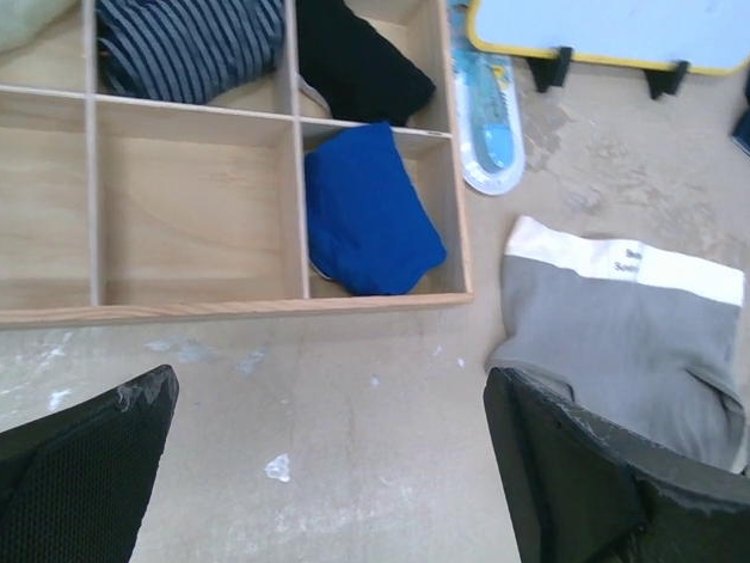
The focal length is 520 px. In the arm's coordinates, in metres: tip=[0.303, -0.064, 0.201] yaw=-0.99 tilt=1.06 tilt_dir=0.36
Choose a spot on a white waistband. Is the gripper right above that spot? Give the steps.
White waistband: pixel (619, 259)
Spot straight below the gripper: (240, 382)
Gap right in the picture ≈ 0.307 m
Gap up in the picture ≈ 0.105 m
Picture right, in the arm's axes = (cos(yaw), sin(yaw)) = (cos(-0.99), sin(-0.99)) = (0.549, -0.836)
Picture up, in the arm's axes = (-sin(yaw), cos(yaw)) = (0.836, 0.549)
Move = gap right · picture right + gap up · picture up = 0.307 · (0.549, -0.836) + 0.105 · (0.836, 0.549) = (0.256, -0.199) m
Target = tip + move = (0.303, -0.064) + (0.256, -0.199) = (0.559, -0.263) m
Distance to move = √(0.256² + (-0.199)²) = 0.324 m
Lined up (within 0.02 m)? 0.324 ≥ 0.02, so no
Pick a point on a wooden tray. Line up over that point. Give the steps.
Wooden tray: pixel (67, 203)
Spot straight below the gripper: (240, 382)
Gap right in the picture ≈ -0.104 m
Gap up in the picture ≈ 0.098 m
Picture right, in the arm's axes = (cos(yaw), sin(yaw)) = (cos(-0.99), sin(-0.99)) = (0.549, -0.836)
Picture up, in the arm's axes = (-sin(yaw), cos(yaw)) = (0.836, 0.549)
Move = gap right · picture right + gap up · picture up = -0.104 · (0.549, -0.836) + 0.098 · (0.836, 0.549) = (0.025, 0.141) m
Target = tip + move = (0.303, -0.064) + (0.025, 0.141) = (0.328, 0.077) m
Distance to move = √(0.025² + 0.141²) = 0.143 m
Already lined up (within 0.02 m)? 0.143 ≥ 0.02, so no
